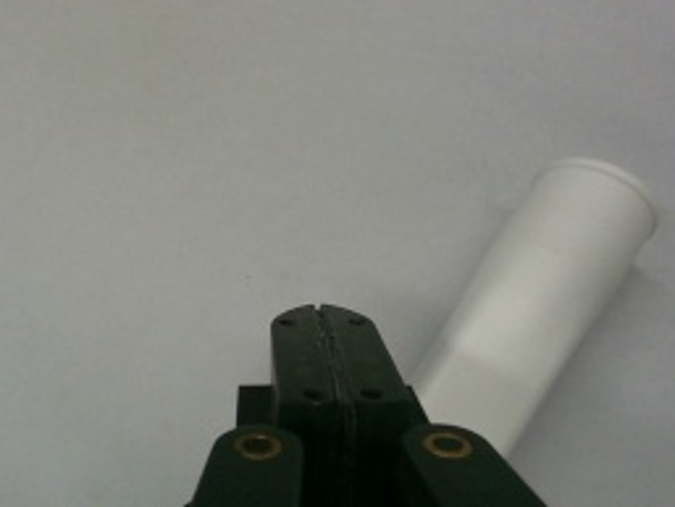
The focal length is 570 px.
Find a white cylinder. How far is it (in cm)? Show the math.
Pixel: (534, 300)
Edge pixels: (481, 262), (586, 332)
Apparent size = sqrt((586 - 481)**2 + (332 - 262)**2) = 126 px
Real size ~ 2.3 cm
Distance from the camera = focal length * real size / apparent size = 570 * 2.3 / 126 = 10.4 cm
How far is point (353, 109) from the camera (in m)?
0.15
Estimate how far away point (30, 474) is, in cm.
13.4
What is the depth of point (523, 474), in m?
0.11
